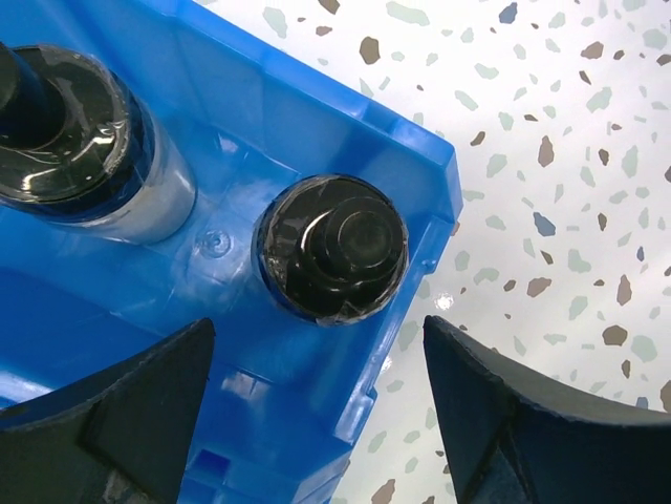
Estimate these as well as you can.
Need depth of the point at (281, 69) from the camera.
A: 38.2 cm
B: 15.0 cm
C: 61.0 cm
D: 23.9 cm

B

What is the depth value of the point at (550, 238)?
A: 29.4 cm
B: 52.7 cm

A

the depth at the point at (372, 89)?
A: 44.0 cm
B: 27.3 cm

B

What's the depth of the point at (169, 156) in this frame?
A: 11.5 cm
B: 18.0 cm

B

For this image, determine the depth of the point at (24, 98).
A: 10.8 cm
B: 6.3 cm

A

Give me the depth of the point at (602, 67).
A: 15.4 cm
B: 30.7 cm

B

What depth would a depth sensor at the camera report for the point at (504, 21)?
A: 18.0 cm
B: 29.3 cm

B

